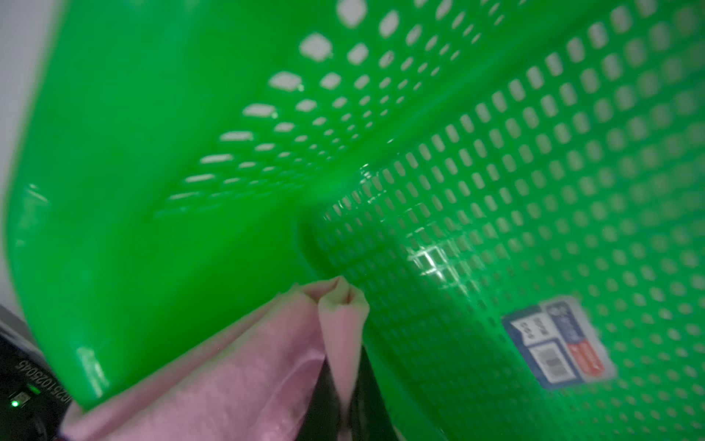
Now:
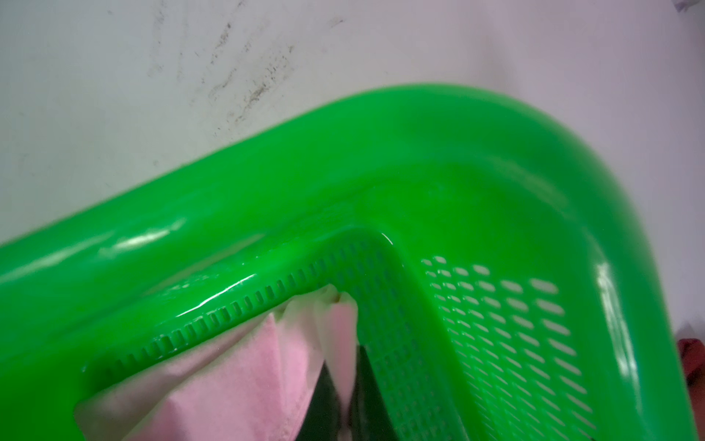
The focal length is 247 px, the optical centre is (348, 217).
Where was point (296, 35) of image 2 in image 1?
out of view
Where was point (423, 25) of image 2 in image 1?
out of view
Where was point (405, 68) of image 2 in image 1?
out of view
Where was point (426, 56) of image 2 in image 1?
out of view
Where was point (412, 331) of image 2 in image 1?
out of view
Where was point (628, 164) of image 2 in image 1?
out of view
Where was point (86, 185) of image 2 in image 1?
out of view
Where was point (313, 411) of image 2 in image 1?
on the gripper
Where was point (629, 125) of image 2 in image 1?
out of view
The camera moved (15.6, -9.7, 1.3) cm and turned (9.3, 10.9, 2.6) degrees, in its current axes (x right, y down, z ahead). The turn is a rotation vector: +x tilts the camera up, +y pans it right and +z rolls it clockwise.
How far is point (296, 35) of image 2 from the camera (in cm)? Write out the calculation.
In image 1: out of view, so can't triangulate
Estimated depth ≈ 13.6 cm
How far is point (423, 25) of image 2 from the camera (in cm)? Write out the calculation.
In image 1: out of view, so can't triangulate
Estimated depth ≈ 14.6 cm
